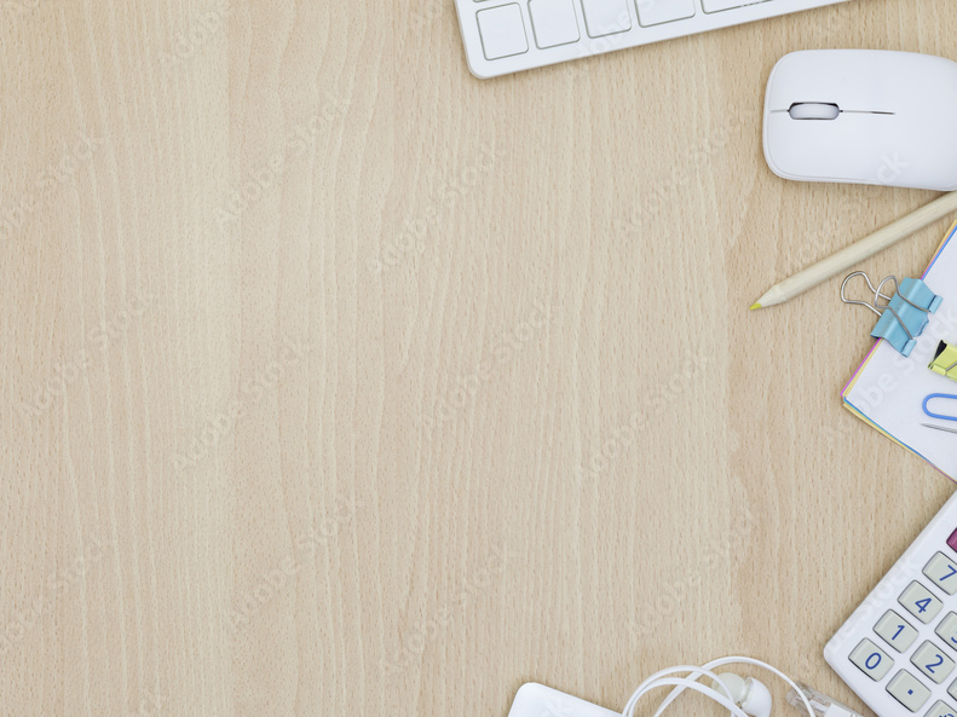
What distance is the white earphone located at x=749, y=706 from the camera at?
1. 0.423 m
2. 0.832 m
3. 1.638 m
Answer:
1.
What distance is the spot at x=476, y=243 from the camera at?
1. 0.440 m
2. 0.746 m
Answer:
1.
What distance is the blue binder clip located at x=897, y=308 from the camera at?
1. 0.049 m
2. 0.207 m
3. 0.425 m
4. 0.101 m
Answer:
3.
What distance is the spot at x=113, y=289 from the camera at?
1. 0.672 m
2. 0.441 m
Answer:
2.
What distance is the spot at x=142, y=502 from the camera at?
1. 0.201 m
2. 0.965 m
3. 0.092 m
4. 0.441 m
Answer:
4.
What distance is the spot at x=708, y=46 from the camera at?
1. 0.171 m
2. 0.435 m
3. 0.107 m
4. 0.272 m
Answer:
2.
